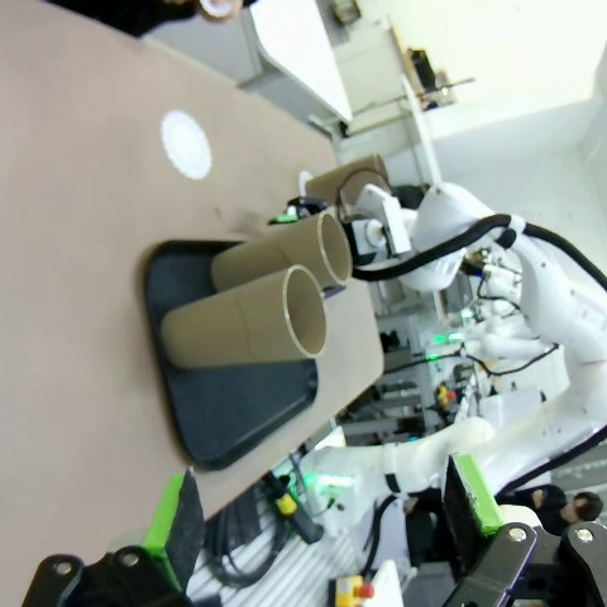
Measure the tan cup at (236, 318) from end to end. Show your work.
Actual span ≈ 17.0 cm
Endpoints: (160, 326), (324, 310)
Span in the image = √((324 - 160)² + (326 - 310)²) = 165 px
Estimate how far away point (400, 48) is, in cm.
381.1
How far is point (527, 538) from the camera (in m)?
0.083
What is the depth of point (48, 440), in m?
0.328
